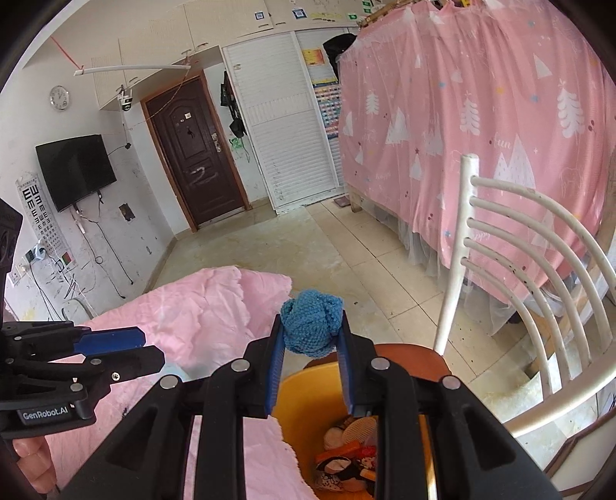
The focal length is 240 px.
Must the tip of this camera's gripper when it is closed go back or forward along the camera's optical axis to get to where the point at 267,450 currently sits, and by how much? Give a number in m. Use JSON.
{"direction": "forward", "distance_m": 0.038}

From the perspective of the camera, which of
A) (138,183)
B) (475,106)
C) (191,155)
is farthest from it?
(191,155)

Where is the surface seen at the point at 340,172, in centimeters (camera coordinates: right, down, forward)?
(35.5, -101.9, 252.6)

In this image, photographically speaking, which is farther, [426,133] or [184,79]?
[184,79]

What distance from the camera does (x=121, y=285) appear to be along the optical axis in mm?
1524

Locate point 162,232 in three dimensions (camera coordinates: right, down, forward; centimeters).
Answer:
(-186.7, -37.6, 257.6)

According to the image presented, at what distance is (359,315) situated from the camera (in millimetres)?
1187

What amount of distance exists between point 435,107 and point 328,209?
1.616 m

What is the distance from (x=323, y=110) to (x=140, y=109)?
7.560 ft

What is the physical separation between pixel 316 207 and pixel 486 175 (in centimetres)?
188.6

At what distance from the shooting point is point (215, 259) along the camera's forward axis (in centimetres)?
213.1

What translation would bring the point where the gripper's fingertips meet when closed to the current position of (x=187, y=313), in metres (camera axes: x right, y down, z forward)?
(-0.162, 0.032, 0.149)

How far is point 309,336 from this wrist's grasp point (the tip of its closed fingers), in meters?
0.030

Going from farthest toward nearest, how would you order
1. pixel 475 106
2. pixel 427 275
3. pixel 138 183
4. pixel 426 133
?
pixel 138 183, pixel 427 275, pixel 426 133, pixel 475 106

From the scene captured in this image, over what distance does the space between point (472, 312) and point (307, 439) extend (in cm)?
94.7

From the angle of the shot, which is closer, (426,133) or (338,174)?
(426,133)

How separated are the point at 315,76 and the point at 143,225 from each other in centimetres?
247.5

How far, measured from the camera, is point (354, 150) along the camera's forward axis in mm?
1668

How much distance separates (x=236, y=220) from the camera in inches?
111.93

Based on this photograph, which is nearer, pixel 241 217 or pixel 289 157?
pixel 289 157

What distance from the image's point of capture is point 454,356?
81.8cm

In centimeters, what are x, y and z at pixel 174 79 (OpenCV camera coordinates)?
(-156.5, -211.9, 177.9)

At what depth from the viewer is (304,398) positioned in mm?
320

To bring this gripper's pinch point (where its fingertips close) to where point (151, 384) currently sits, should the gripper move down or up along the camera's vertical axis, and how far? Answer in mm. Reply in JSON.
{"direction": "down", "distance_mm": 93}

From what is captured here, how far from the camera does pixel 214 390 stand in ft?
0.209

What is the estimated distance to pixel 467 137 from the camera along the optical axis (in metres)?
0.744

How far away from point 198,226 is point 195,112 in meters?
1.570
